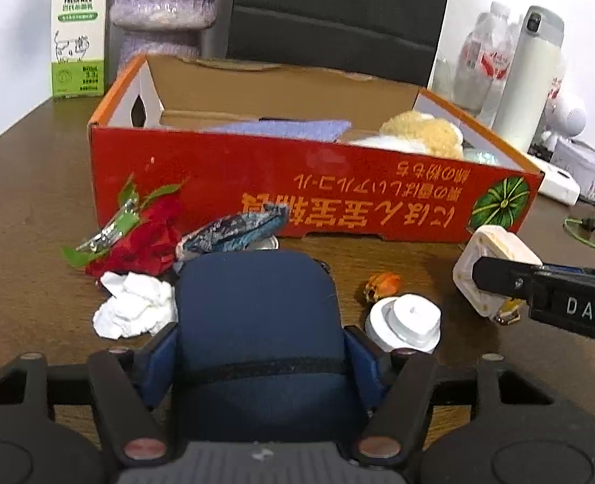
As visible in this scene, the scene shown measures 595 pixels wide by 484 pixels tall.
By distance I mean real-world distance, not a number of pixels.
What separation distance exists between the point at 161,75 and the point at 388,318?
33.7 cm

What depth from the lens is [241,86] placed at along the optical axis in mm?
407

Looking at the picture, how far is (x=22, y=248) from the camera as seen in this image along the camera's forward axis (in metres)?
0.204

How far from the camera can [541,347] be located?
0.218 m

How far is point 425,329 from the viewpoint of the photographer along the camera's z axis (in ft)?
0.622

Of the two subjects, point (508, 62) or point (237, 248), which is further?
point (508, 62)

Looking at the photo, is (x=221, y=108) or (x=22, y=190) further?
(x=221, y=108)

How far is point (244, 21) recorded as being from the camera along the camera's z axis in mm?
405

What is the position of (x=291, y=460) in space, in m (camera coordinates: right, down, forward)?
(0.000, 0.035, 0.057)

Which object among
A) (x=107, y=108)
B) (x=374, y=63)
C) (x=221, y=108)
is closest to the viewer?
(x=107, y=108)

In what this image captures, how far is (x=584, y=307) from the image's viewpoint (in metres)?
0.124

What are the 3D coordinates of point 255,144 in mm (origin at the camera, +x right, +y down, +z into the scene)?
(-22, -53, 212)

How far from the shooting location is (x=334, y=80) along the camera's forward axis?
0.424 metres

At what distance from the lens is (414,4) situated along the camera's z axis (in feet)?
1.341

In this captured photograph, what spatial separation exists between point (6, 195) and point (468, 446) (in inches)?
12.49

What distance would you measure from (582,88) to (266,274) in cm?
80.3

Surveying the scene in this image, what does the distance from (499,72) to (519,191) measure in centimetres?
35.7

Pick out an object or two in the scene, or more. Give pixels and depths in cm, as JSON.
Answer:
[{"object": "white cap", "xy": [404, 322], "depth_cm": 19.0}, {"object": "red box", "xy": [311, 196], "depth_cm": 24.2}, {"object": "navy pouch", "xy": [257, 320], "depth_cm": 13.5}]
